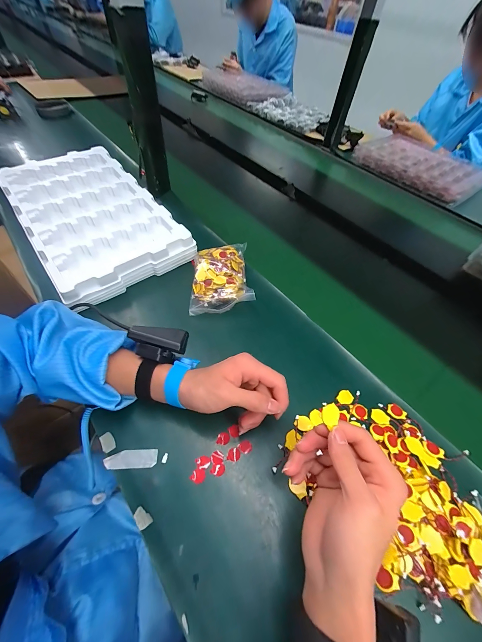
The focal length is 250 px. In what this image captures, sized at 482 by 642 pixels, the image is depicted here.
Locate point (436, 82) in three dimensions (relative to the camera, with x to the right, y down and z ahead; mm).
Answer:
(732, -893, 953)

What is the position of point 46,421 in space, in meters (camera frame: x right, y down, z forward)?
(-0.562, 0.291, 0.729)

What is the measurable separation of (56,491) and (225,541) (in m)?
0.30

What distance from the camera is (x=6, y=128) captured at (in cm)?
99.3

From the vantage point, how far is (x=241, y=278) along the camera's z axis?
466 mm

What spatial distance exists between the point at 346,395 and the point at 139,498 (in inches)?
11.67

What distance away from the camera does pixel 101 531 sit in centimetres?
36.8

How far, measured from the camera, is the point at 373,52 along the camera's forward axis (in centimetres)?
75.5

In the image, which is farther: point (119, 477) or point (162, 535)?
point (119, 477)

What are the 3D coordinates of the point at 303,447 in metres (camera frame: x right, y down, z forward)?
(0.061, 0.123, 0.244)

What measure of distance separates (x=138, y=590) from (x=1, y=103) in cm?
154.2

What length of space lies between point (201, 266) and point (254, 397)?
0.28 metres

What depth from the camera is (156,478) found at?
0.30 m

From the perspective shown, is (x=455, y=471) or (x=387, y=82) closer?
(x=455, y=471)

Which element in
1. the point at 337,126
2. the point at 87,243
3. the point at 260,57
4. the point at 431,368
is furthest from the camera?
the point at 260,57

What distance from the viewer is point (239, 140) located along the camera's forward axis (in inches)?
54.66

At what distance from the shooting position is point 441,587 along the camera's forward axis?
248 millimetres

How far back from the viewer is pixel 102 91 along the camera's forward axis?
1.22 metres

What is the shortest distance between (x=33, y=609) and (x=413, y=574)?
370 millimetres

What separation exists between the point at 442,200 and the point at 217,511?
978 millimetres

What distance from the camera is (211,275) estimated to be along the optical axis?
0.46 m

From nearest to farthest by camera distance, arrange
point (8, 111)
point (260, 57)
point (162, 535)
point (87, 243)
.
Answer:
point (162, 535)
point (87, 243)
point (8, 111)
point (260, 57)
